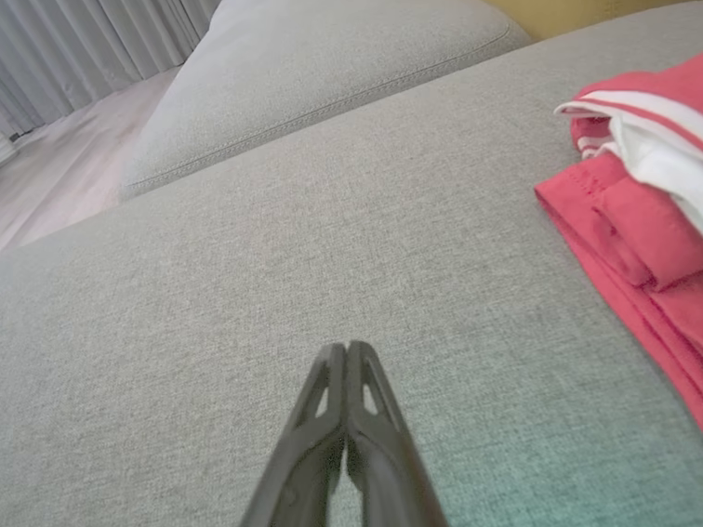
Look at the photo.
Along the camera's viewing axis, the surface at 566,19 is 54.8 cm out.
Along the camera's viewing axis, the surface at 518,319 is 15.5 cm out.
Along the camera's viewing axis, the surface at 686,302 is 13.3 cm out.
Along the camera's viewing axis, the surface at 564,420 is 12.5 cm out.
